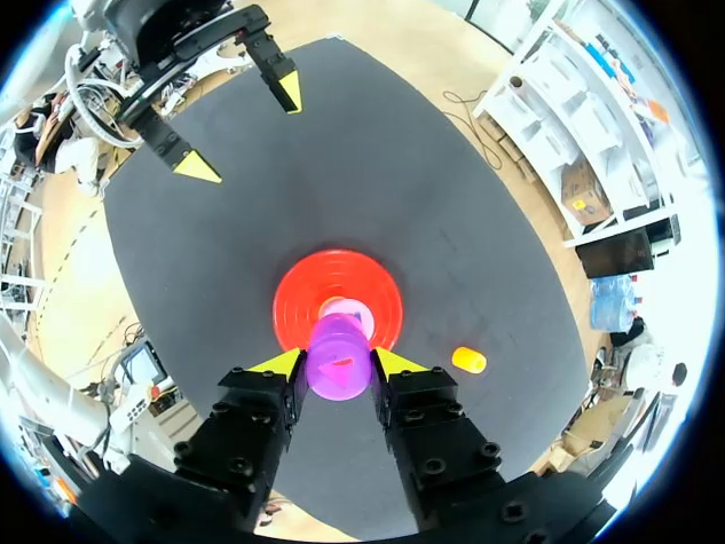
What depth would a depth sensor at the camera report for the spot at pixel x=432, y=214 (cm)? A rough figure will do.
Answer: 35
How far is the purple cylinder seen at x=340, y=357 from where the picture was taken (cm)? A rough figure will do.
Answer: 9
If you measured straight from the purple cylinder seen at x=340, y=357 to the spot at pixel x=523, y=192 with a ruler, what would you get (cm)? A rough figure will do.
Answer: 161
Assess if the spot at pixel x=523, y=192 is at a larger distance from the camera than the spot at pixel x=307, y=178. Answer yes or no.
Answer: yes
